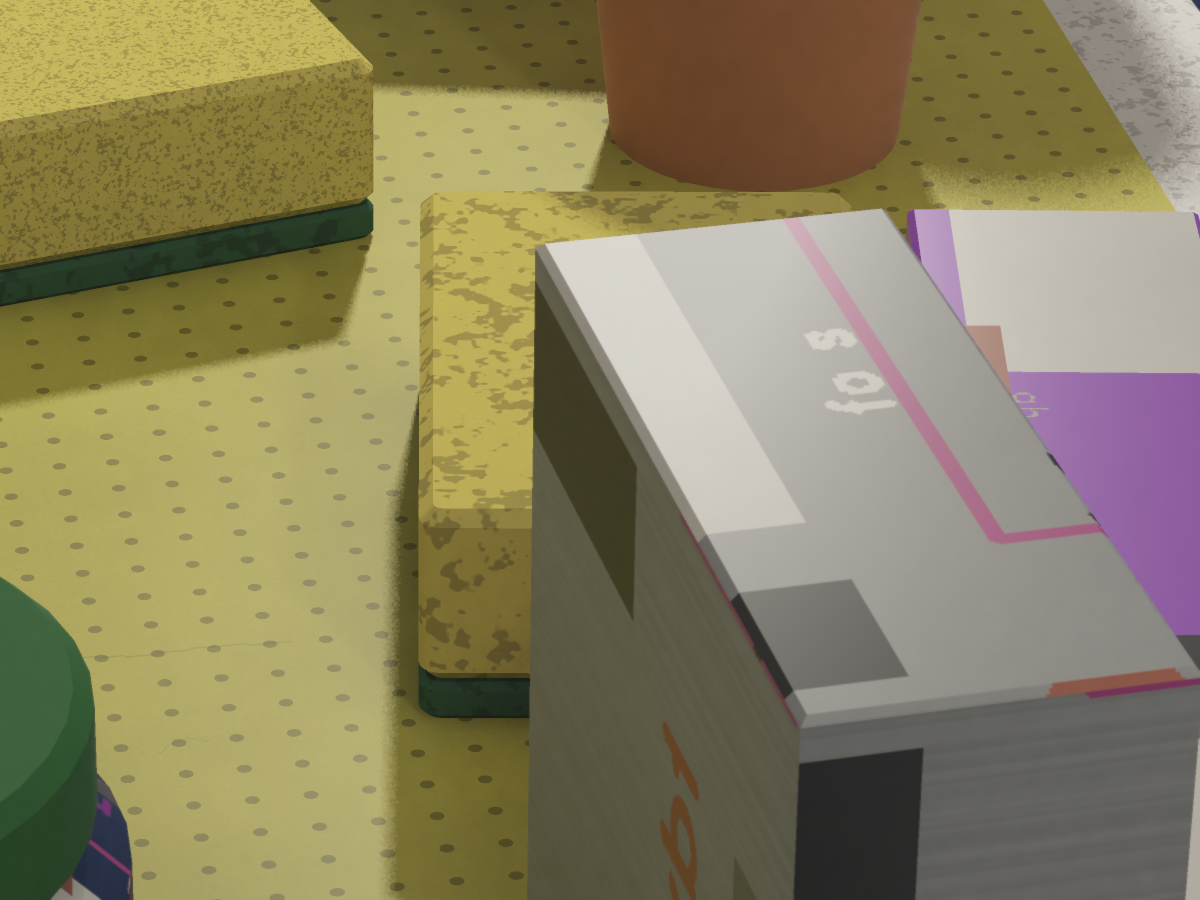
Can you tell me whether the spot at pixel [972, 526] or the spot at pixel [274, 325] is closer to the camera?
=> The spot at pixel [972, 526]
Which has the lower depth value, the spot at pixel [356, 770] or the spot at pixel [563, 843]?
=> The spot at pixel [563, 843]
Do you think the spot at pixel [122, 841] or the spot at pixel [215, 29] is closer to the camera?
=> The spot at pixel [122, 841]
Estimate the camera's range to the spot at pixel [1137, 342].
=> 68.0 cm
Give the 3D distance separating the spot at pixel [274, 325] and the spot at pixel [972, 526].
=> 38.7 cm
